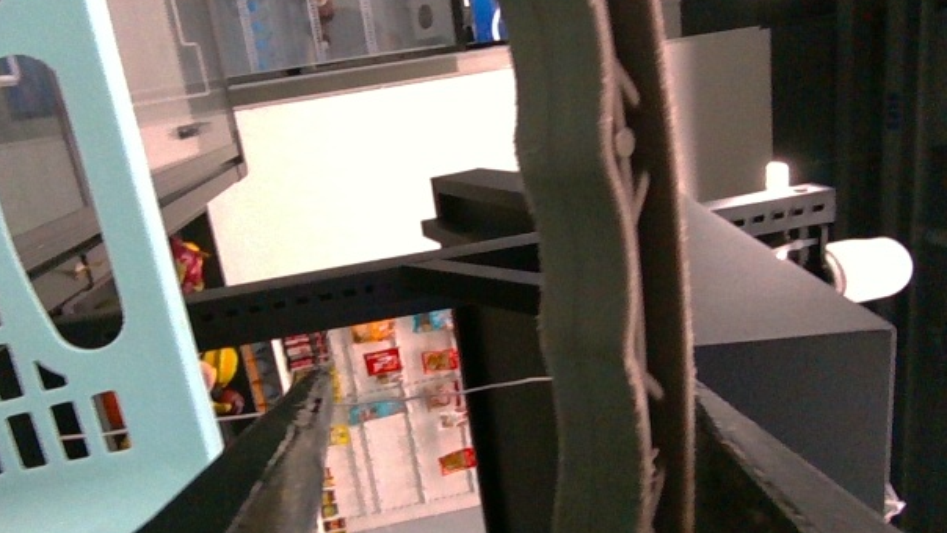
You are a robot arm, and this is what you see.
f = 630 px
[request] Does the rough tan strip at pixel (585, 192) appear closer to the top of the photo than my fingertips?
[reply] Yes.
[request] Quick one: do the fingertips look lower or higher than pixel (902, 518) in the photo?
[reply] In the photo, the fingertips appear higher than pixel (902, 518).
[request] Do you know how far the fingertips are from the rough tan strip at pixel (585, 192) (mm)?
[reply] The distance from the fingertips to the rough tan strip at pixel (585, 192) is 45 mm.
